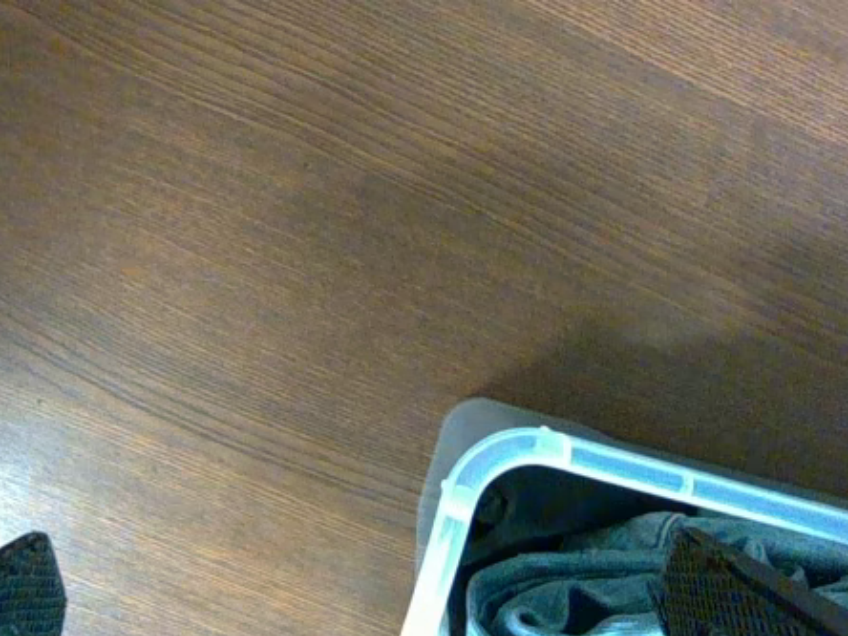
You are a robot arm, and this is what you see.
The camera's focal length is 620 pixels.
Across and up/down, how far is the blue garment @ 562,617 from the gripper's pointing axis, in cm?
6.7 centimeters to the right / 10.5 centimeters down

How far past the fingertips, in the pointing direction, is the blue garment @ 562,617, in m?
approximately 0.078 meters

